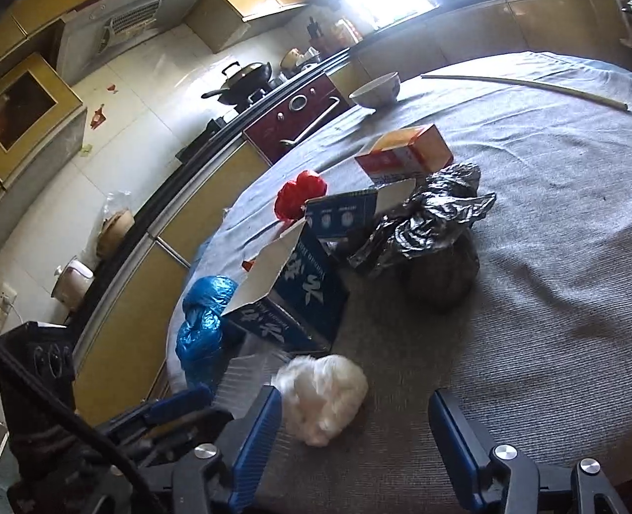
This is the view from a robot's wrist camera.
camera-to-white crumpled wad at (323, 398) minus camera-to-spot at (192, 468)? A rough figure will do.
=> ~0.08 m
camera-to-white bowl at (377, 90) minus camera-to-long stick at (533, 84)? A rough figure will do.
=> ~0.24 m
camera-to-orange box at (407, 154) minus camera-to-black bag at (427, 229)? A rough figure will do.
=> ~0.12 m
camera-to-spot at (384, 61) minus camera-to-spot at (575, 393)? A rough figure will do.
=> ~1.28 m
